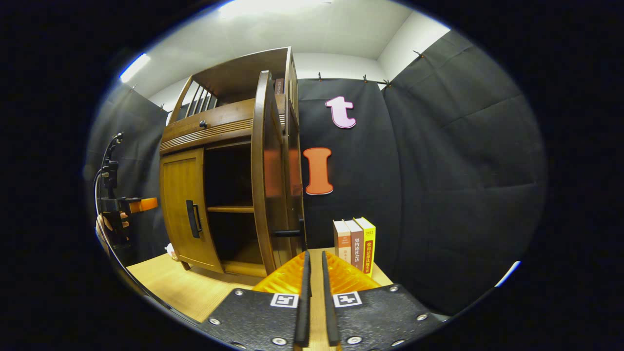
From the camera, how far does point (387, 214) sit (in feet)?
3.077

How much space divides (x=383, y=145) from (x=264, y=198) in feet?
3.419

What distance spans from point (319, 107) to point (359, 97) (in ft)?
1.142

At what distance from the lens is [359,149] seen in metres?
0.983

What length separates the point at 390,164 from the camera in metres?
0.968

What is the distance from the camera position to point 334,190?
3.168 ft

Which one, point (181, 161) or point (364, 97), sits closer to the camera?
point (181, 161)

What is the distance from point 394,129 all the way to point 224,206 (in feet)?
3.957

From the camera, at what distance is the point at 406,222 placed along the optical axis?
34.47 inches

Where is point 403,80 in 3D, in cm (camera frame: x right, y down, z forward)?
(70.0, -87.4, 82.1)

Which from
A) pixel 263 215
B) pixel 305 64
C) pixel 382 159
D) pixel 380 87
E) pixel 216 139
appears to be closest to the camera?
pixel 263 215

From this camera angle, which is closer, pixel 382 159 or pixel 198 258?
pixel 198 258

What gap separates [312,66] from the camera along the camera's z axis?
4.852 feet

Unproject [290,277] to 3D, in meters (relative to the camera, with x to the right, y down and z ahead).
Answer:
(-0.016, 0.077, 0.086)

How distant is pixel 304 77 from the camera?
106.6cm

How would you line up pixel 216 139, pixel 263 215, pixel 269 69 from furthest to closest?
pixel 269 69 > pixel 216 139 > pixel 263 215

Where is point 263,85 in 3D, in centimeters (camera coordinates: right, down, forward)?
(-5.7, -12.2, 14.0)

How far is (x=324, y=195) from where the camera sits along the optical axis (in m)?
0.962

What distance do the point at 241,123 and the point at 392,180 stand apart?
95.5 cm

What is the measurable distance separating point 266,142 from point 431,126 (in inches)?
37.95

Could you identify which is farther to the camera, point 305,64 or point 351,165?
point 305,64

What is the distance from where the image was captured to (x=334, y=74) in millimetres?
1492

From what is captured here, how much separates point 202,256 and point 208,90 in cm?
110.5
